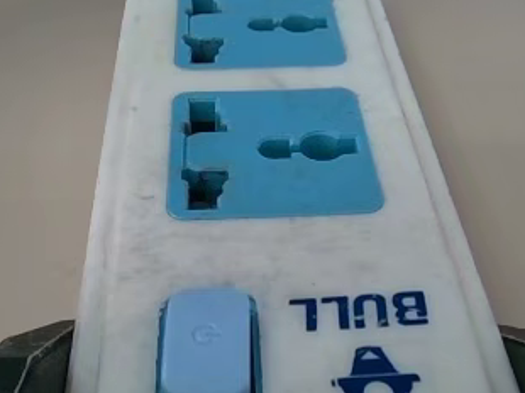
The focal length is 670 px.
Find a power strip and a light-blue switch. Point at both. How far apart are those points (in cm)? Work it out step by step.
Power strip: pixel (280, 212), depth ≈ 9.7 cm
Light-blue switch: pixel (204, 359), depth ≈ 7.7 cm
Difference in the image plane ≈ 2.2 cm
Depth difference = 9.7 - 7.7 = 2.0 cm
Distance = √(difference in the image plane² + depth difference²) = √(2.2² + 2.0²) = 3.0 cm
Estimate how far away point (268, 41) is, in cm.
13.0
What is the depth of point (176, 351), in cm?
7.8
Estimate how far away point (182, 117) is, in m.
0.114
